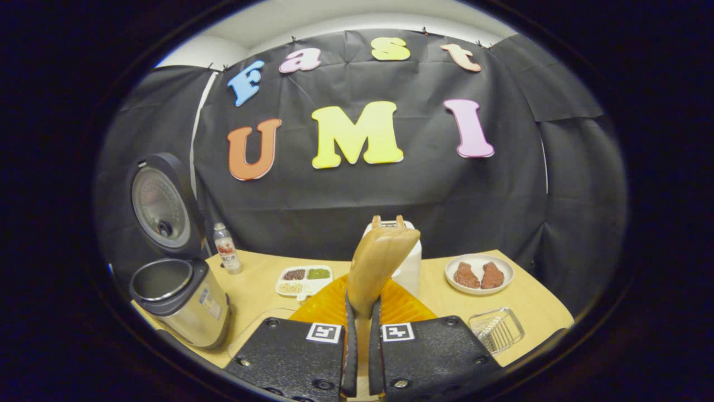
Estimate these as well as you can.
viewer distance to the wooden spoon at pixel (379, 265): 89 mm
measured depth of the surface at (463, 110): 562 mm
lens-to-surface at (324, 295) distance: 101 mm
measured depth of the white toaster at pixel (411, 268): 310 mm
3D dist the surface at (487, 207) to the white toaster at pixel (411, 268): 523 mm
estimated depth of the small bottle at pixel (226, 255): 445 mm
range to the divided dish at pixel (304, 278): 458 mm
